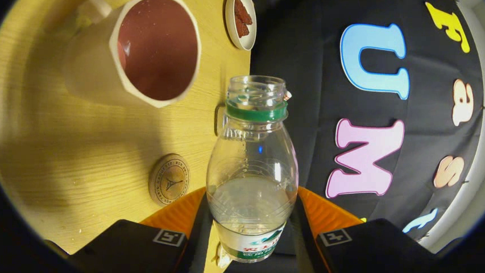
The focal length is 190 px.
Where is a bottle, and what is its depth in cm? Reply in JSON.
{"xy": [252, 177], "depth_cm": 9.3}
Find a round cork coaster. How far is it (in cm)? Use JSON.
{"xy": [171, 172], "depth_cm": 24.2}
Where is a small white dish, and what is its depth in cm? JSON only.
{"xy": [249, 40], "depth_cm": 53.2}
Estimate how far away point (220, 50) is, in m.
0.398
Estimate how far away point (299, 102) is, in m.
0.632
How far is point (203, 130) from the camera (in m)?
0.343
